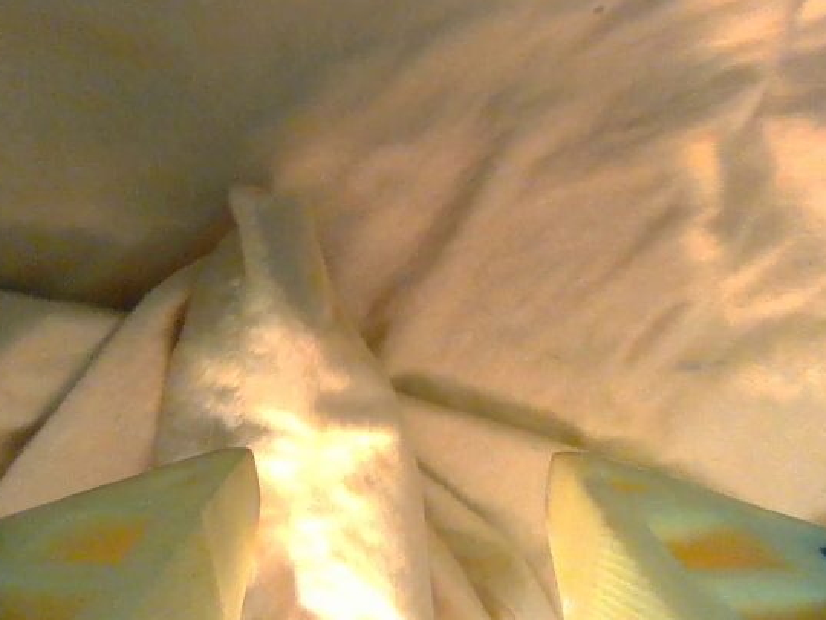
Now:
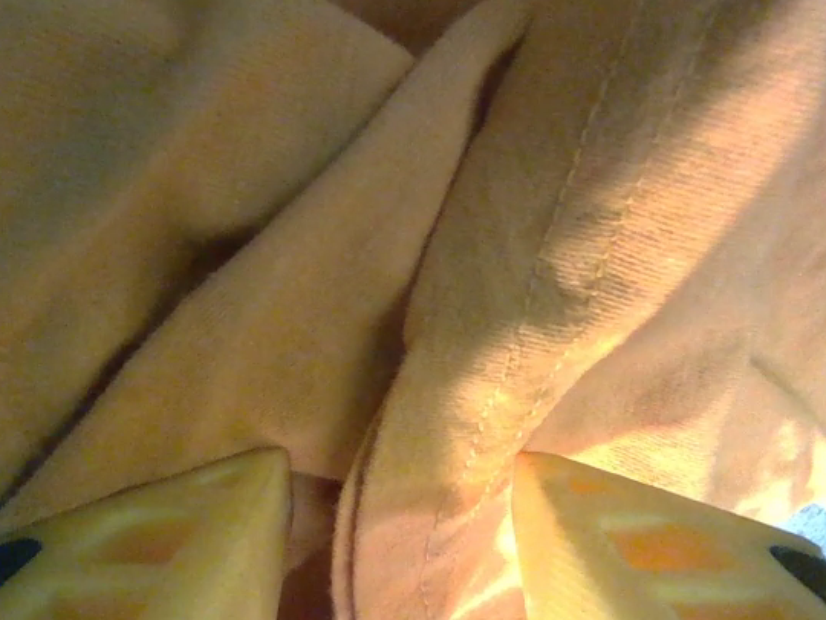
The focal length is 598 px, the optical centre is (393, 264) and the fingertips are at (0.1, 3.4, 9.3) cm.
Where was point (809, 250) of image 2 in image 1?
[617, 345]
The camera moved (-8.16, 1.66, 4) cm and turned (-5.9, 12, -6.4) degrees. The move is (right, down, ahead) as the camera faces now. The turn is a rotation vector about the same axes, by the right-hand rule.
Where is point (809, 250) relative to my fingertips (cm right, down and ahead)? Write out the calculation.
Same point in image 1: (617, 345)
Lens distortion: small
Corrected for the turn = (617, 345) rotated by (5.9, -12, 6.4) degrees = (475, 296)
Parallax in x = 475 − 809 = -334 px
Pixels from centre = 475 − 393 = 82 px
Depth = (focal length × move right − pixels from centre × move ahead) ÷ parallax = (598 × (-8.16) − 82 × 4) ÷ (-334) = (-4879.68 − 328) ÷ (-334) = -5207.68 ÷ (-334) = 15.6 cm
Right of the camera ≈ 11.0 cm
Down from the camera ≈ -0.4 cm
Offset = (right, down, depth) − fingertips = (11.0, -0.4, 15.6) − (0.1, 3.4, 9.3) = (10.9, -3.8, 6.3) cm
Would closing now pinch that exact spot? no
